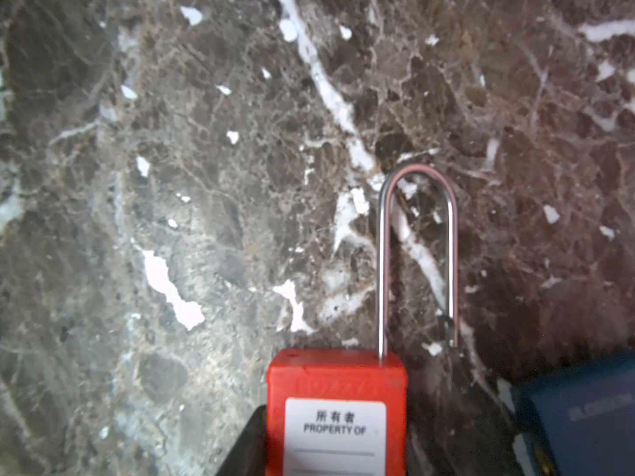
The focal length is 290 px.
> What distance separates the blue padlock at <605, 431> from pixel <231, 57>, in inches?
Roughly 6.4 in in a straight line.
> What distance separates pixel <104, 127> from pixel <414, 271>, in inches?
Roughly 4.8 in in a straight line.
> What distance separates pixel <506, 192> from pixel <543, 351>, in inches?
Roughly 2.1 in in a straight line.
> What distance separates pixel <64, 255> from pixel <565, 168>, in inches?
Roughly 7.1 in in a straight line.
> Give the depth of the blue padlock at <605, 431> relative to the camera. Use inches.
3.1 in.
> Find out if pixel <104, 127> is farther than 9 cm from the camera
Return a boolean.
true
